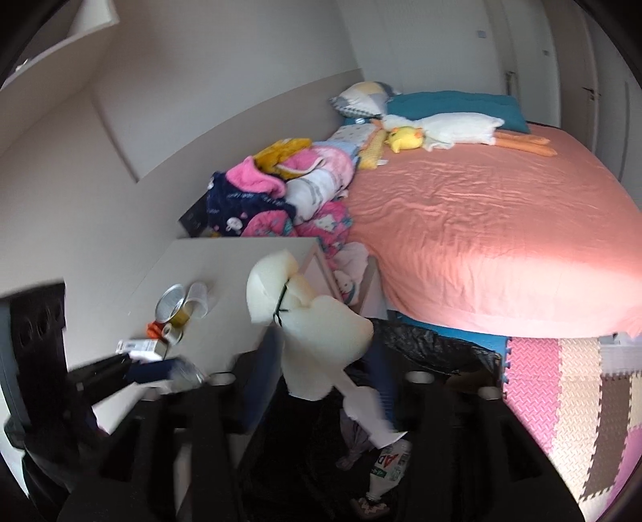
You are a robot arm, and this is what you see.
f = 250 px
How far is the point at (326, 68) located from the point at (411, 133) (m)? -> 0.887
Depth-wise, which is further back, the point at (301, 141) or the point at (326, 68)? -> point at (326, 68)
How far would I have to move to get from the point at (161, 334) to the point at (220, 295) in a straight line (m)? -> 0.131
Let me know how far beyond the point at (220, 295) the point at (411, 133) sits along the viewing direction. Report lengths in m. -> 0.728
Would you say the point at (161, 334) lies more than 0.25 m from where the camera is? -> yes
What is the depth value of the point at (506, 298) (m)? -> 0.654
